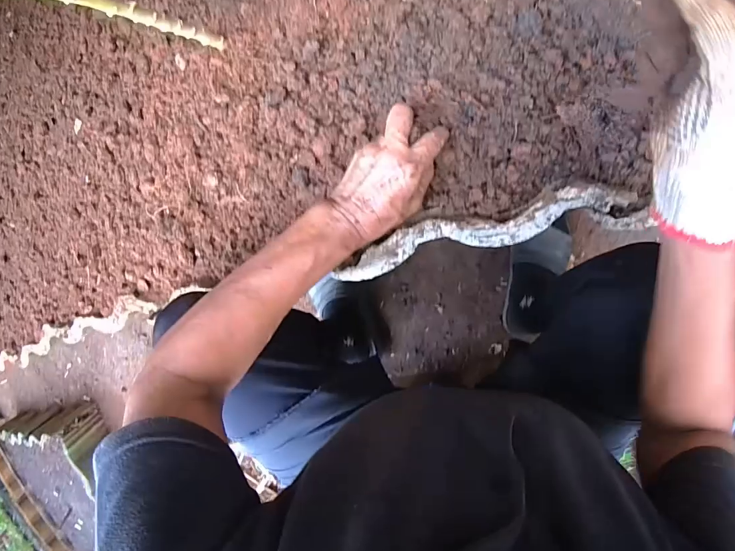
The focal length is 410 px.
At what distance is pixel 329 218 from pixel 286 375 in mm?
180

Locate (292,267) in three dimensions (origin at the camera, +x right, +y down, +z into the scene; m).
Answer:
(-0.061, -0.007, 0.332)

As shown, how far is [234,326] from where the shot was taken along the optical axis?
0.306 m

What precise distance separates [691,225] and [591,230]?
553 mm

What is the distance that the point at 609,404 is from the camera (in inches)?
12.37

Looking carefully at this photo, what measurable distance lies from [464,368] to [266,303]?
53.4 centimetres

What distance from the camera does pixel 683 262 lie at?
18.2 cm

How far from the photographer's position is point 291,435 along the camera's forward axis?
402 millimetres

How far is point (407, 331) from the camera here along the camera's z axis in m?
0.797

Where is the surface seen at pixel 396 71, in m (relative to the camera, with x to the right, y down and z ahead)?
(0.026, -0.217, 0.396)

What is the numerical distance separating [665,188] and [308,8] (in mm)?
404

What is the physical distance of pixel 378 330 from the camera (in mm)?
781

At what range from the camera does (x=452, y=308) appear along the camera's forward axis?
761 mm

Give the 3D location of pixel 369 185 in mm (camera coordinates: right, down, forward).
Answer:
(1, -80, 357)

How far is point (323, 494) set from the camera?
0.644 ft

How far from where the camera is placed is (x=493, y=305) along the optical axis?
2.420 feet

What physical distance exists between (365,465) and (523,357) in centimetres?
27.8
